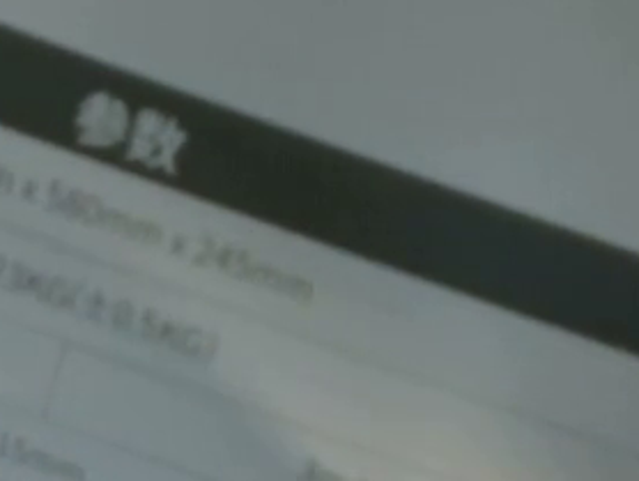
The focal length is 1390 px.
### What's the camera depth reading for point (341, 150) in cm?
11.1

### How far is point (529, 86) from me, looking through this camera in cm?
10.8

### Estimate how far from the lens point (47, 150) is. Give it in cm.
11.3

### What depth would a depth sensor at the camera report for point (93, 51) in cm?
11.0

